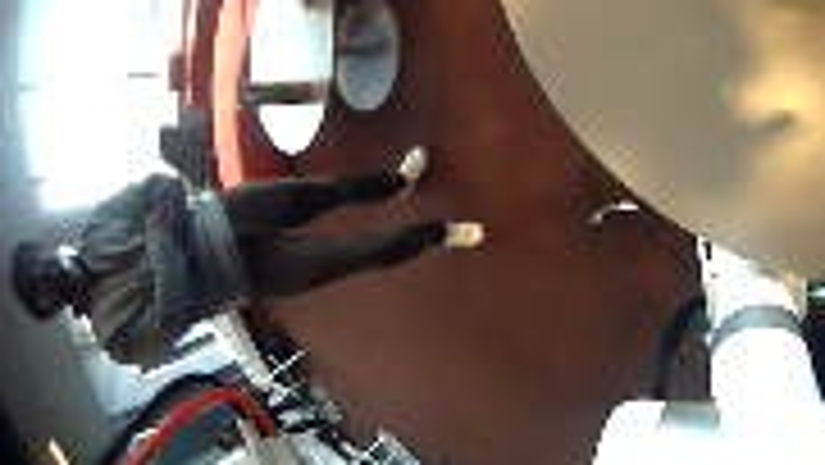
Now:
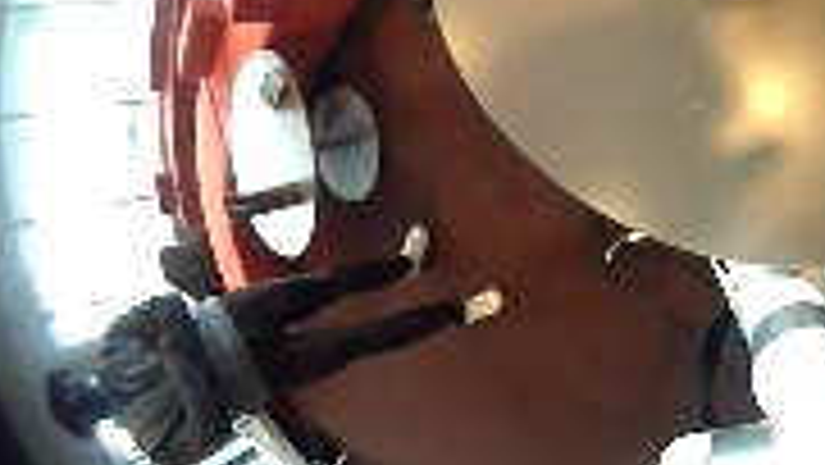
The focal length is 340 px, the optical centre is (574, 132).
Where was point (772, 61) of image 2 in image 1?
[806, 69]
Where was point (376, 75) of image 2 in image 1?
out of view
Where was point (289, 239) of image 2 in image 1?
[292, 135]
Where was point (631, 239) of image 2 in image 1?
[622, 208]
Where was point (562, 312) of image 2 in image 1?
[540, 261]
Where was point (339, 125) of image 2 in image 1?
[363, 34]
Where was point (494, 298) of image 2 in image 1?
[476, 230]
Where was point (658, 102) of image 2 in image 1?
[688, 78]
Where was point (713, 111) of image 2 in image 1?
[739, 101]
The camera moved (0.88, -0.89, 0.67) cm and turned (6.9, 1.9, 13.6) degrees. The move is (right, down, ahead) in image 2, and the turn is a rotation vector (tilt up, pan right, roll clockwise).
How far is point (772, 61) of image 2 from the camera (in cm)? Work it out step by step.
Same point in image 1: (806, 69)
Lens distortion: too large to triangulate
Depth by eye ≈ 29.8 cm
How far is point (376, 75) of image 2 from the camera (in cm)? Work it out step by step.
Same point in image 1: out of view, so can't triangulate
Depth by eye ≈ 151.1 cm
